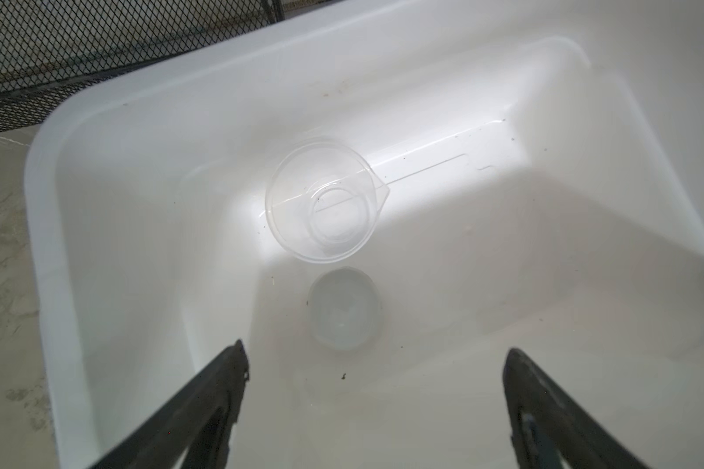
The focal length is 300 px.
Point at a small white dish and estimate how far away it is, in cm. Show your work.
Position in the image: (344, 307)
Edge pixels: (309, 314), (380, 304)
Apparent size = √((380 - 309)² + (314 - 304)²) = 72 px
Physical size ≈ 6.1 cm
Distance = focal length · physical size / apparent size = 300 · 6.1 / 72 = 25.4 cm
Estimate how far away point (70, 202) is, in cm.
12.5
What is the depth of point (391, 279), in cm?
27.5
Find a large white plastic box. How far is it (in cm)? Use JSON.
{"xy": [152, 93], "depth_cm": 13.3}
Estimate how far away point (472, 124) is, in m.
0.30
